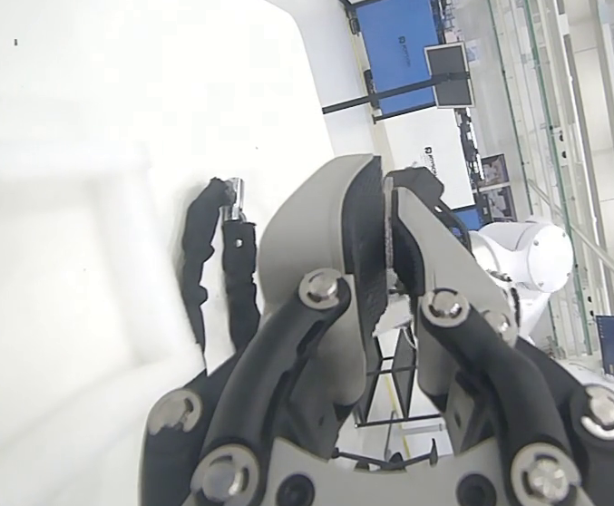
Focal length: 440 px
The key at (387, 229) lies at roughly 0.13 m from the camera.
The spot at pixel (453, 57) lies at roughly 2.37 m from the camera.
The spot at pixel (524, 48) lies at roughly 4.71 m from the camera.
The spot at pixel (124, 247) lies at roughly 0.30 m from the camera.
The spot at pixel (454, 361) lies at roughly 0.08 m from the camera.
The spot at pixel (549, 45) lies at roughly 4.61 m from the camera.
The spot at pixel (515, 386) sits 0.07 m from the camera.
